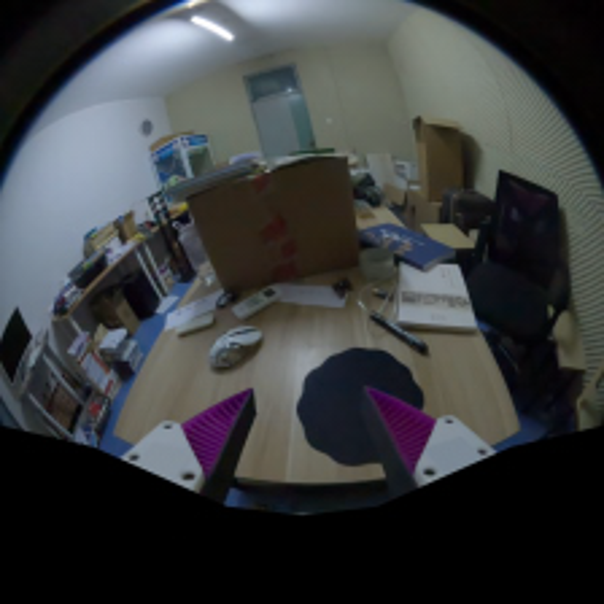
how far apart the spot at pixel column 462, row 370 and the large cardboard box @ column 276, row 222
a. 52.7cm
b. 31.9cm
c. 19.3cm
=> a. 52.7cm
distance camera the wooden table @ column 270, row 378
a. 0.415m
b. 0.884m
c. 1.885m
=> a. 0.415m
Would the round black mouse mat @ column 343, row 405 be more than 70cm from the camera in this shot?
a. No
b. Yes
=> a. No
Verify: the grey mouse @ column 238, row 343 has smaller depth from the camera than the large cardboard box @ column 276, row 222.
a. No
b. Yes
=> b. Yes
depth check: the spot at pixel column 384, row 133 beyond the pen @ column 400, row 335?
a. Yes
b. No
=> a. Yes
